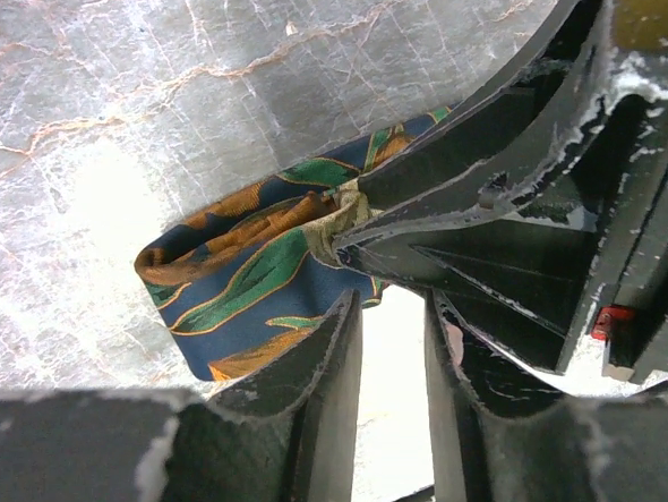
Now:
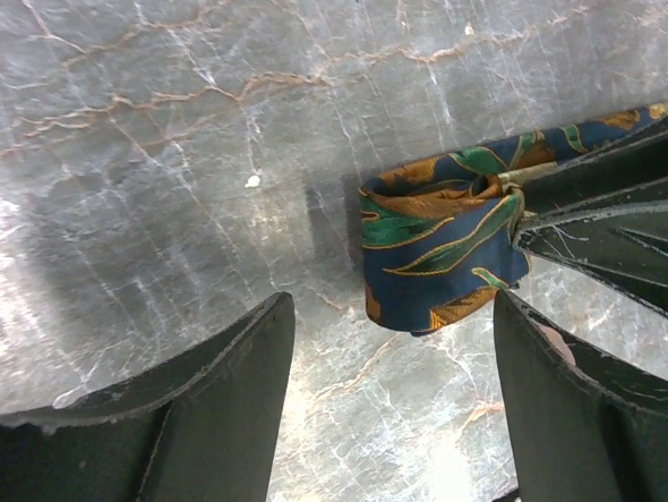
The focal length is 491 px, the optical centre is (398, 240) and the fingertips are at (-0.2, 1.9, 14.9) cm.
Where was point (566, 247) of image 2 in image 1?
[383, 265]
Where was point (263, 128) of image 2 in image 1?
[61, 176]
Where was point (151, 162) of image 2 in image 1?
out of view
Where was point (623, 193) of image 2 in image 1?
[403, 206]
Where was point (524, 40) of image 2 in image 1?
[371, 24]
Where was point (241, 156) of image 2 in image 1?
[43, 205]
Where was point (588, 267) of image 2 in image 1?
[415, 286]
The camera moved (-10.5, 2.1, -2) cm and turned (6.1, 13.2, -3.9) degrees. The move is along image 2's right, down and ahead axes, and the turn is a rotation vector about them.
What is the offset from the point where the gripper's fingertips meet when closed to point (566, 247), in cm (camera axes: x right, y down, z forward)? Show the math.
Match in image 1: (383, 265)
Lens distortion: small
Without the rotation = (383, 265) rotated by (-6.1, -13.2, 3.9) degrees = (262, 315)
Disparity in x = 262 - 566 = -304 px
Pixels from centre = 262 - 398 = -136 px
Depth = (focal length * move right - pixels from centre * move ahead) / disparity = (491 * (-10.5) - (-136) * (-2)) / (-304) = (-5155.5 - 272) / (-304) = -5427.5 / (-304) = 17.9 cm
Right of the camera = (x - centre x) * depth / focal length = (566 - 398) * 17.9 / 491 = 6.1 cm
Down from the camera = (y - centre y) * depth / focal length = (247 - 240) * 17.9 / 491 = 0.3 cm
Offset = (right, down, depth) - fingertips = (6.1, 0.3, 17.9) - (-0.2, 1.9, 14.9) = (6.3, -1.6, 3.0) cm
Between the fingers? no
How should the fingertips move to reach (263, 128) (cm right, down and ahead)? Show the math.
Match in image 1: (61, 176)
Lens distortion: small
Without the rotation = (61, 176) rotated by (-6.1, -13.2, 3.9) degrees = (-130, 189)
Disparity in x = -130 - 263 = -393 px
Pixels from centre = -130 - 398 = -528 px
Depth = (focal length * move right - pixels from centre * move ahead) / disparity = (491 * (-10.5) - (-528) * (-2)) / (-393) = (-5155.5 - 1056) / (-393) = -6211.5 / (-393) = 15.8 cm
Right of the camera = (x - centre x) * depth / focal length = (263 - 398) * 15.8 / 491 = -4.3 cm
Down from the camera = (y - centre y) * depth / focal length = (128 - 240) * 15.8 / 491 = -3.6 cm
Offset = (right, down, depth) - fingertips = (-4.3, -3.6, 15.8) - (-0.2, 1.9, 14.9) = (-4.1, -5.5, 0.9) cm
Between the fingers? no
